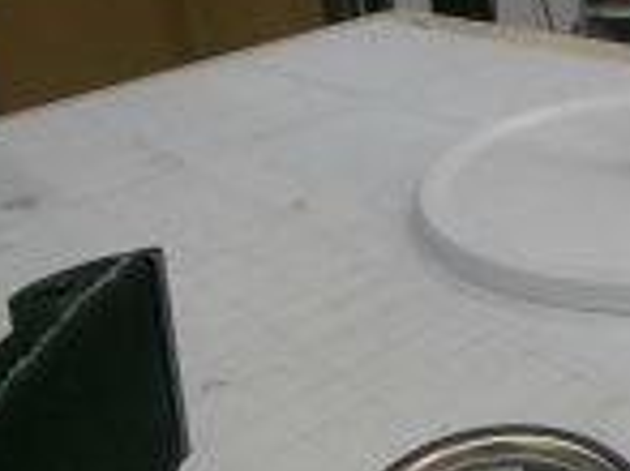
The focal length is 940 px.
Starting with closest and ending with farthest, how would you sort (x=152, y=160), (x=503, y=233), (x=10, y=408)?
(x=10, y=408), (x=503, y=233), (x=152, y=160)

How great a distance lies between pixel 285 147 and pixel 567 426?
0.30m

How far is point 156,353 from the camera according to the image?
93 millimetres

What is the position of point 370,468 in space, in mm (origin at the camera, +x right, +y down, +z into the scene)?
(16, 63, 254)

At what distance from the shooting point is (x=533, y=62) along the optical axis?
23.39 inches

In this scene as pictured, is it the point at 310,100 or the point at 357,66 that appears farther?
the point at 357,66

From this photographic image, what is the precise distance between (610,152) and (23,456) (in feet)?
1.19

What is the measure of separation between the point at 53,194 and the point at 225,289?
18.1 cm

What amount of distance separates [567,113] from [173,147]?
230 millimetres

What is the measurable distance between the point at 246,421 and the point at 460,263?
102 millimetres

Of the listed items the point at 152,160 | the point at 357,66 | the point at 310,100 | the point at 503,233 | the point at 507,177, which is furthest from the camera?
the point at 357,66

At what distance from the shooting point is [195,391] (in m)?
0.31

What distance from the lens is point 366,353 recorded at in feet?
1.01

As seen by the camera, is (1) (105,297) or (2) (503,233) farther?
(2) (503,233)

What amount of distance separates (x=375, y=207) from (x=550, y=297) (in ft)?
0.42

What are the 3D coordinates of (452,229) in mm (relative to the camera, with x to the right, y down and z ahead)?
(53, -2, 356)

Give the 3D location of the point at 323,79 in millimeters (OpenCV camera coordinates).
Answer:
(9, -106, 644)

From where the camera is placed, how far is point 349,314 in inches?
13.24

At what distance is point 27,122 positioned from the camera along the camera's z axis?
2.198ft

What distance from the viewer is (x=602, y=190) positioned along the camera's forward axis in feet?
1.19

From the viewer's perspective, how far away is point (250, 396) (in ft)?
0.99

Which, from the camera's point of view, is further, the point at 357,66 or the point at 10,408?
the point at 357,66

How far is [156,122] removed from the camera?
0.62m
